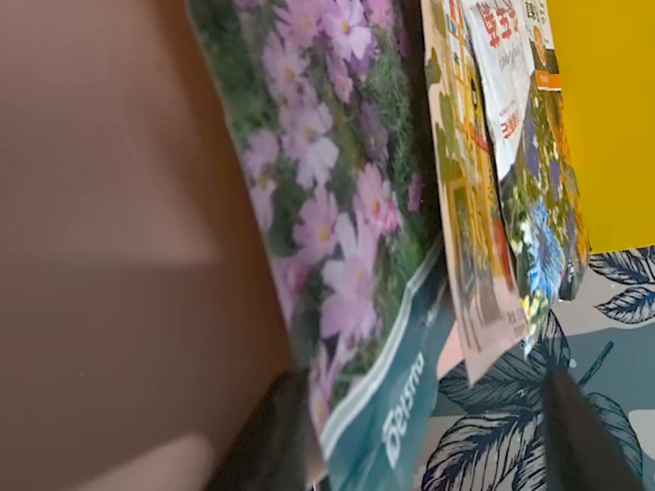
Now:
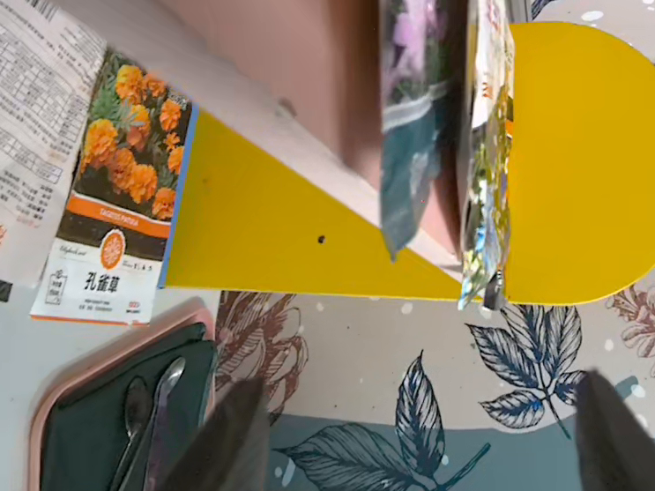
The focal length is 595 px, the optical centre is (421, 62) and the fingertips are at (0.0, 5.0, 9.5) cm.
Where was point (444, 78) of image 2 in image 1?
[424, 254]
